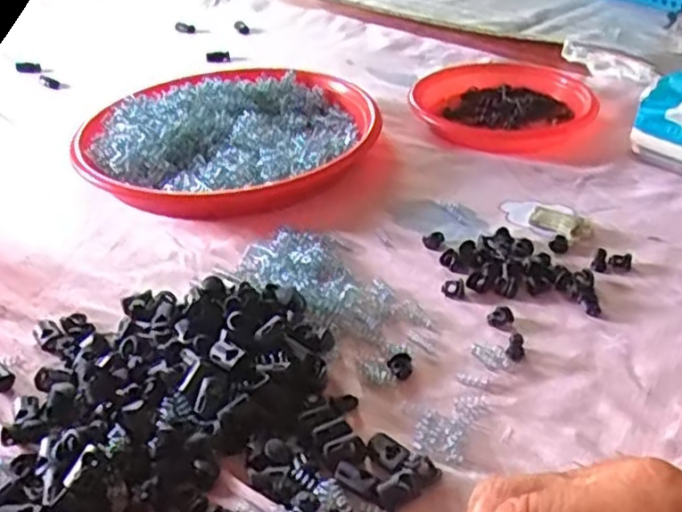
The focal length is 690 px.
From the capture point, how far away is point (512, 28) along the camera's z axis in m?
0.947

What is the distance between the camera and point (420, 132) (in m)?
0.645

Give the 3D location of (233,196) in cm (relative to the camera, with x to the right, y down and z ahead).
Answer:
(-7.9, -4.3, 50.7)

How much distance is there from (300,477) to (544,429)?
12.4 centimetres

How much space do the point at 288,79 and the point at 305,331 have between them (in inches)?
14.86

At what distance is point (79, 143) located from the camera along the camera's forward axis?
57.7cm

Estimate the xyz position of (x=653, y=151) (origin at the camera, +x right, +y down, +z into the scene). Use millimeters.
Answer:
(260, -87, 580)

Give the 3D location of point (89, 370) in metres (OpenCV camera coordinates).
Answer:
(-0.131, 0.060, 0.363)

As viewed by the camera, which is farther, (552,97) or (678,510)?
(552,97)

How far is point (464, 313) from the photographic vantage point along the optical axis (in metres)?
0.423

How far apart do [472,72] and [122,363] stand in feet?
1.691

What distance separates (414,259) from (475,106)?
0.271m

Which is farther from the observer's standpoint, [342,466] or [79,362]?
[79,362]

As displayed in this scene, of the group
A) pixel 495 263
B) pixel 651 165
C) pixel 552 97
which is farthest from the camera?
pixel 552 97

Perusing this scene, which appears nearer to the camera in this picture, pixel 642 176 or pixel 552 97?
pixel 642 176

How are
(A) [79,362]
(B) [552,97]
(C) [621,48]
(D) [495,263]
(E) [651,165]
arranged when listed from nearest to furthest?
(A) [79,362] → (D) [495,263] → (E) [651,165] → (B) [552,97] → (C) [621,48]

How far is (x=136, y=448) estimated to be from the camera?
0.327 meters

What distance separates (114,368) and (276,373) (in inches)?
3.40

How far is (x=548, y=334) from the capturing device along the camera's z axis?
40.4cm

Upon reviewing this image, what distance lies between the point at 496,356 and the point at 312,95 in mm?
373

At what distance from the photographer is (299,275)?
44.1 centimetres

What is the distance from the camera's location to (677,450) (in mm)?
333

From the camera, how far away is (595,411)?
0.352 metres
